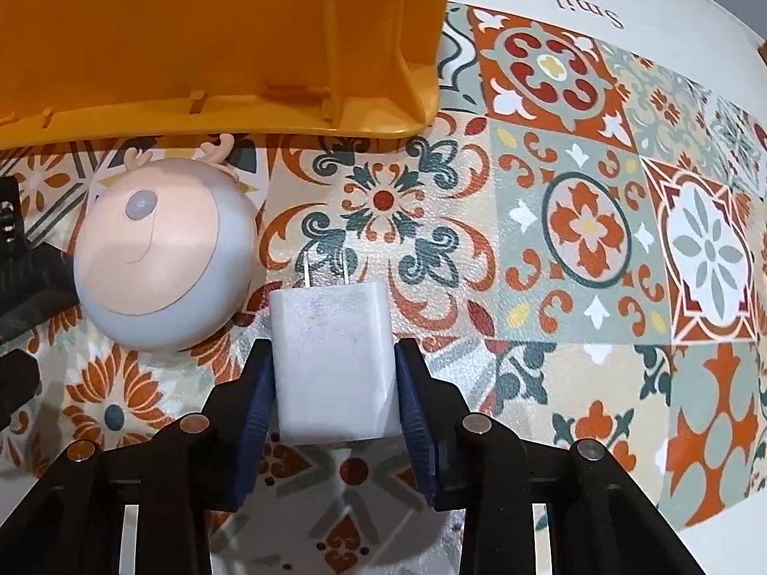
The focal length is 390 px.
Operator: Jaw opening for the white charger?
Robot: 3.5 cm
Operator: The white charger or the patterned tile cloth seen at (597,246), which one's closer?
Robot: the white charger
Operator: How much is the distance from the patterned tile cloth seen at (597,246) to the white charger seen at (333,346)?
Robot: 12.1 cm
